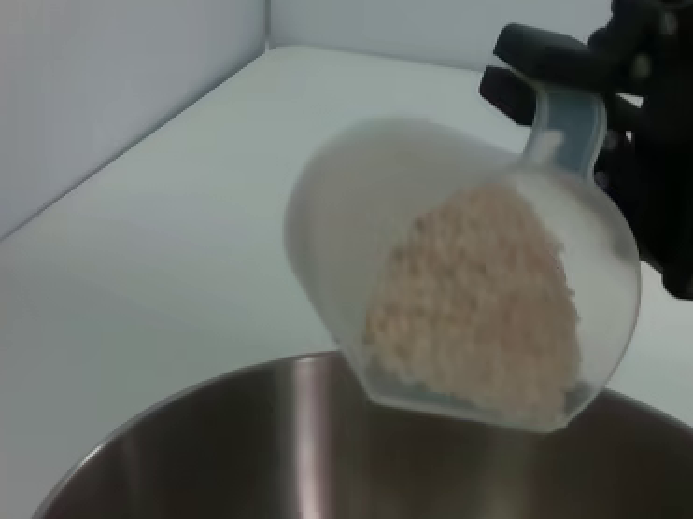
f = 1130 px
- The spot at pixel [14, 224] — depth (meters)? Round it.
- 0.62 m
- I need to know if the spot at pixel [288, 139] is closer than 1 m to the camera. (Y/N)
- Y
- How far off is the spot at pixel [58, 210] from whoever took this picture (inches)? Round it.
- 25 in
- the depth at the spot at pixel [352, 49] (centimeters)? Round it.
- 88 cm
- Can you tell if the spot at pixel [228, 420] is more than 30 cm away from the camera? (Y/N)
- Y
